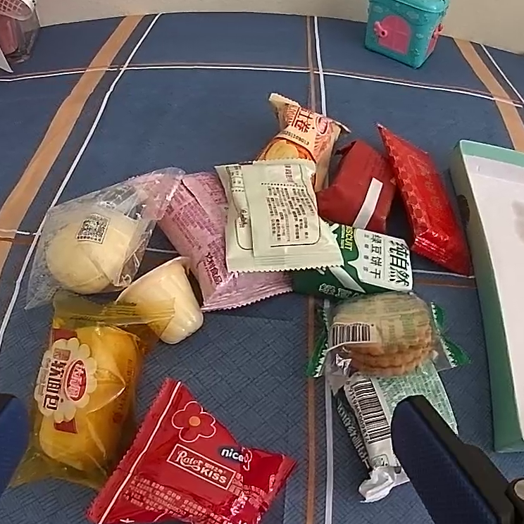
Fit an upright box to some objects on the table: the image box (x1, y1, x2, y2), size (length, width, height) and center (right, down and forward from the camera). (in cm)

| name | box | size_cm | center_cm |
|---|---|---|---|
| white bun package | [25, 168, 184, 308] | [11.1, 5.2, 6.3] | [-8.7, -0.2, 23.4] |
| small jelly cup | [118, 257, 204, 344] | [3.9, 3.4, 3.5] | [-4.9, 2.6, 23.4] |
| green snack package | [292, 225, 413, 300] | [7.0, 4.1, 2.6] | [5.5, 0.3, 25.9] |
| red snack package | [378, 125, 471, 275] | [10.0, 5.1, 2.9] | [11.6, -4.2, 29.0] |

